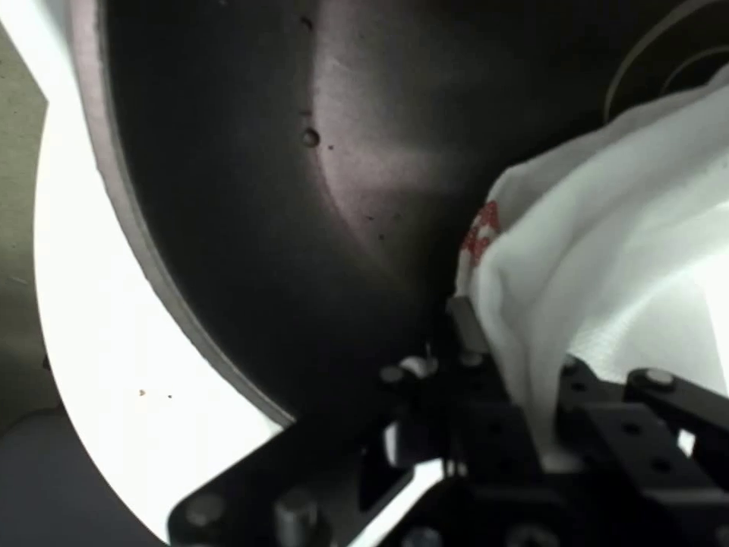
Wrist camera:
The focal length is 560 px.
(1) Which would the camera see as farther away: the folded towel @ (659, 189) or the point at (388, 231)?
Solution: From the camera's viewpoint, the farther of the folded towel @ (659, 189) and the point at (388, 231) is the point at (388, 231).
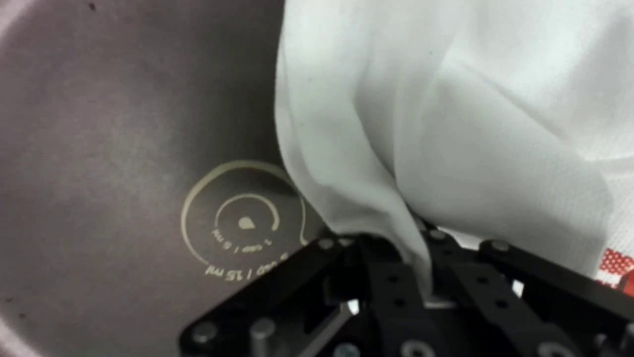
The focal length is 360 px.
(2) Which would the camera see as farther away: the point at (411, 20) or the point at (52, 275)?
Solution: From the camera's viewpoint, the farther of the point at (411, 20) and the point at (52, 275) is the point at (52, 275).
